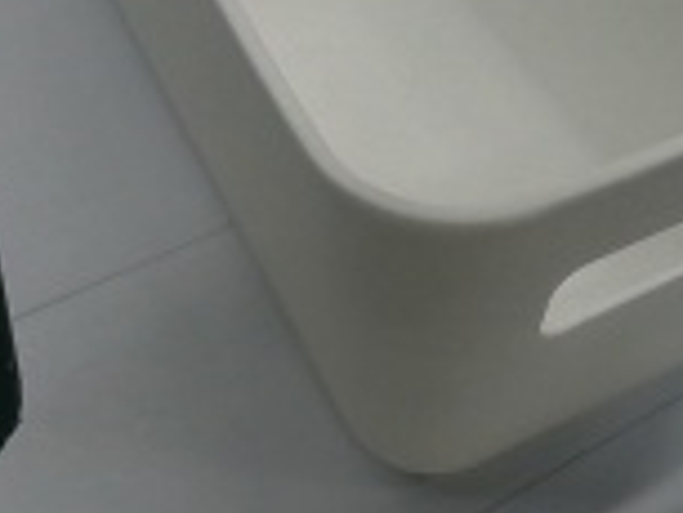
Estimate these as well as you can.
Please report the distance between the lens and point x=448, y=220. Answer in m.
It's roughly 0.11 metres from the lens.
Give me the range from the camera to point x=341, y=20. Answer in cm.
I'd estimate 28 centimetres.
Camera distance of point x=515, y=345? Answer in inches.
Looks like 6 inches.
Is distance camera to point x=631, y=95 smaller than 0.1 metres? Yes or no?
No.
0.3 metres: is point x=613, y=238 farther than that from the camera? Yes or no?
No.
